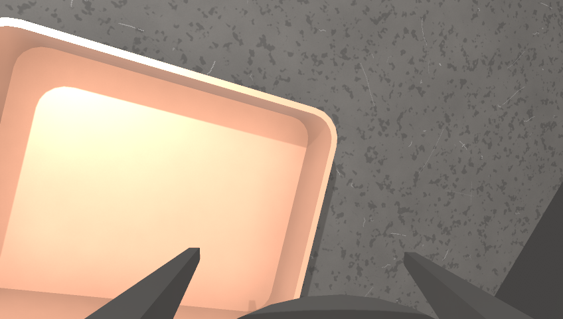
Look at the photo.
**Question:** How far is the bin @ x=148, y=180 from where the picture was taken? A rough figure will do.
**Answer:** 25 cm

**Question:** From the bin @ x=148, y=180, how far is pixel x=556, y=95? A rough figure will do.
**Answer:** 43 cm

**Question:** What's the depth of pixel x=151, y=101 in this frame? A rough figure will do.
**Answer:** 25 cm

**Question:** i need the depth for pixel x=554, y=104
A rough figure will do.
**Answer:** 37 cm

